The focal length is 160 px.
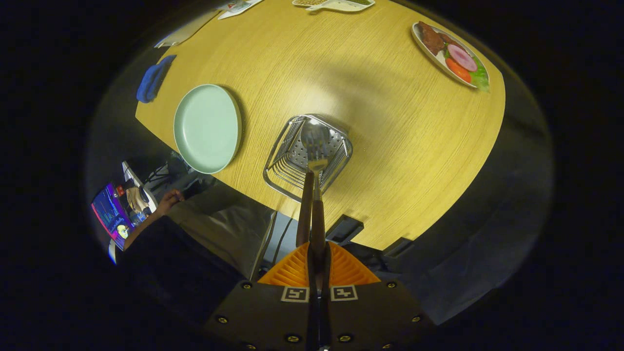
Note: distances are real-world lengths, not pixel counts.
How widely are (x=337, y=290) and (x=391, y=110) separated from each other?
0.26 m

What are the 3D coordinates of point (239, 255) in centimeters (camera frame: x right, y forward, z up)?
(-20.6, 35.1, -22.5)

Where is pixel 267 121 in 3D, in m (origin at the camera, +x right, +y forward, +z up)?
(-0.083, 0.248, 0.120)

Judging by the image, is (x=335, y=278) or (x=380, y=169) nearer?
(x=335, y=278)

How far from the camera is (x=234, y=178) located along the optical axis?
12.42 inches

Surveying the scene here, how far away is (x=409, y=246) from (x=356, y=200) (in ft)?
0.75

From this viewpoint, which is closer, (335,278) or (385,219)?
(335,278)

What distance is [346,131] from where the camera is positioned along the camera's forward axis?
23.7 cm

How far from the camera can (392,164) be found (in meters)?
0.25

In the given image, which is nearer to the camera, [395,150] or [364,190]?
[395,150]

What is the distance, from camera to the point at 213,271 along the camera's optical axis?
0.25 meters

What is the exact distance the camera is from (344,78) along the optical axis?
0.639 feet

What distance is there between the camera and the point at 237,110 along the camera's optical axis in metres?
0.23

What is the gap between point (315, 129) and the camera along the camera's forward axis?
0.23 m

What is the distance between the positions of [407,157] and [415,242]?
0.26 meters

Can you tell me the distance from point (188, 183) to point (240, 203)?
93.5 cm

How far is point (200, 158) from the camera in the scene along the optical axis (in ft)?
0.97

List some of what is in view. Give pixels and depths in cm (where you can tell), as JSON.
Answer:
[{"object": "pale green plate", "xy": [207, 127], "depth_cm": 26.2}, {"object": "blue cloth", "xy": [152, 80]}, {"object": "wire cutlery holder", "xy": [308, 155]}, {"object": "wooden table", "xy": [390, 146], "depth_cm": 23.5}, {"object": "lit screen", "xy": [111, 215]}, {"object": "pale tray", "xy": [336, 5]}]
